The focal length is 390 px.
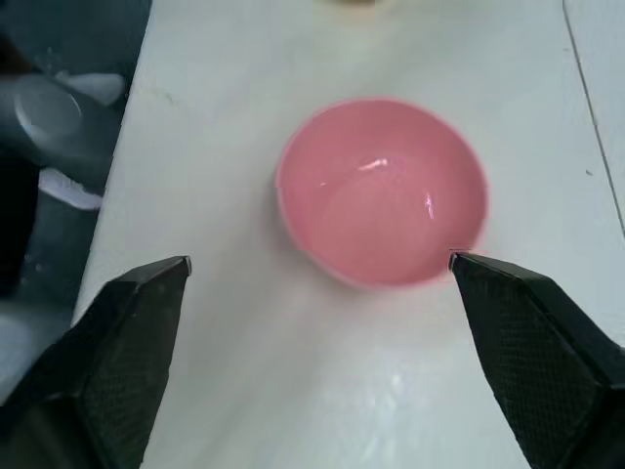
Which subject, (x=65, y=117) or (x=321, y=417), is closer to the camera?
(x=321, y=417)

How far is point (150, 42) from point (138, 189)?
15.3cm

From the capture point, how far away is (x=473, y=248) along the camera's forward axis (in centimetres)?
24.6

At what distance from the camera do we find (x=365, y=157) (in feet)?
0.95

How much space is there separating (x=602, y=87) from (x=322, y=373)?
354 millimetres

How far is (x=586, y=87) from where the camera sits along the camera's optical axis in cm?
34.6

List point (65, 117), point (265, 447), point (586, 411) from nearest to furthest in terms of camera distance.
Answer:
1. point (586, 411)
2. point (265, 447)
3. point (65, 117)

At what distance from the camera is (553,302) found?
6.9 centimetres

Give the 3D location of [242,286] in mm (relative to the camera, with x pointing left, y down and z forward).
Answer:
(45, 37, 267)

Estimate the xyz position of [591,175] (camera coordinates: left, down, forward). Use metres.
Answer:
(-0.233, -0.048, 0.312)

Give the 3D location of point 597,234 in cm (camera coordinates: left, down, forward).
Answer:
(-22.2, 0.0, 29.2)

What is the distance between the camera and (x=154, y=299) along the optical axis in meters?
0.08

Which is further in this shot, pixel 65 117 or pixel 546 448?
pixel 65 117

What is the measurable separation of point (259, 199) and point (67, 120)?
286 mm

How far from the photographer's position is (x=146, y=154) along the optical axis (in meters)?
0.31

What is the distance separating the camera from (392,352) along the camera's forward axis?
0.26 m

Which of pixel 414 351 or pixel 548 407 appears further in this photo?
pixel 414 351

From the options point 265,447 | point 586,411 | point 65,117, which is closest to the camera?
point 586,411

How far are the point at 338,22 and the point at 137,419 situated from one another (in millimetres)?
380

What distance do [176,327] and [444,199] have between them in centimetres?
22.8

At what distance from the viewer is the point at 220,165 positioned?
0.30m

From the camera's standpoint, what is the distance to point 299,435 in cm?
23.7
